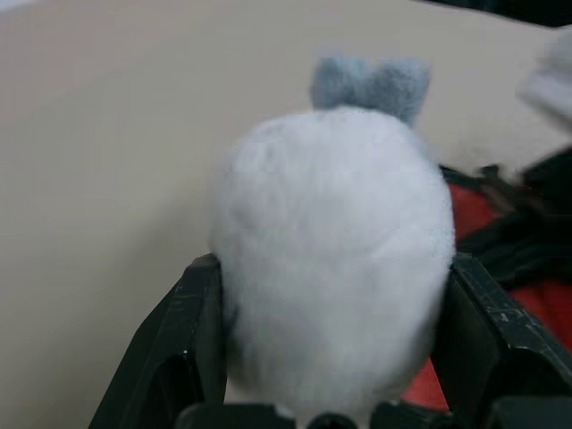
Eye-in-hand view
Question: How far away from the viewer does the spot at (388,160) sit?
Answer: About 2.9 inches.

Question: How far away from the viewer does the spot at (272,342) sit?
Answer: About 2.9 inches.

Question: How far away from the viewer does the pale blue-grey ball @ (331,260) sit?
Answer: About 2.7 inches.

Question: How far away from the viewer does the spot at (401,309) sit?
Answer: About 2.8 inches.

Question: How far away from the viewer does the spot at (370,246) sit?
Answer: About 2.7 inches.

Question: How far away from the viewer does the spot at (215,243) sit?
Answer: About 3.1 inches.

